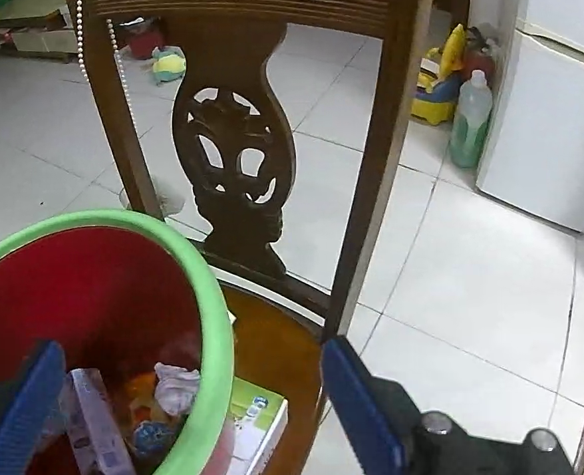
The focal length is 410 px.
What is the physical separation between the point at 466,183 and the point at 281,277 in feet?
3.451

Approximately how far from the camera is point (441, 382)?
3.164 ft

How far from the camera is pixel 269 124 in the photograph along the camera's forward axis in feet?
1.387

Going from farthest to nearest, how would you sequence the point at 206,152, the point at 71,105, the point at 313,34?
1. the point at 313,34
2. the point at 71,105
3. the point at 206,152

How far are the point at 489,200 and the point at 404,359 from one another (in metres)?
0.662

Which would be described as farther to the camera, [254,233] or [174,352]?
[254,233]

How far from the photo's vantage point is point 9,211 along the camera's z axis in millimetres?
1393

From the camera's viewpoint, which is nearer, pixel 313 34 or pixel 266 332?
pixel 266 332

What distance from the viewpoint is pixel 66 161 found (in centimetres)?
156.4

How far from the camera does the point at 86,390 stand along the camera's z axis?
0.345 metres

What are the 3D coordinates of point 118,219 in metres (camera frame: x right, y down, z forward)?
(-0.121, -0.013, 0.269)

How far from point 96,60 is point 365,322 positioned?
897mm

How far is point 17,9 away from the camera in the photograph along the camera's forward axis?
2219 millimetres

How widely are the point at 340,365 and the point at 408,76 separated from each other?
0.274 meters

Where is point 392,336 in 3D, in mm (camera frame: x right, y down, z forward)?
(276, 258, 1048)

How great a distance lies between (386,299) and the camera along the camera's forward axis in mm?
1116

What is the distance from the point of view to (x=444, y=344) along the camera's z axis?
102.5 centimetres

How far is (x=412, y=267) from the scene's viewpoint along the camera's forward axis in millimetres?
1176

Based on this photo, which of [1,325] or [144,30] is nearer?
[1,325]

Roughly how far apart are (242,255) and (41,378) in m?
0.495

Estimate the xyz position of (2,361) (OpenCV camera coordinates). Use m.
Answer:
(-0.250, 0.114, 0.285)

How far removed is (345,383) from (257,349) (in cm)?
50.5

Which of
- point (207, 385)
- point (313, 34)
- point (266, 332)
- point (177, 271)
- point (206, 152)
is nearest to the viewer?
point (207, 385)
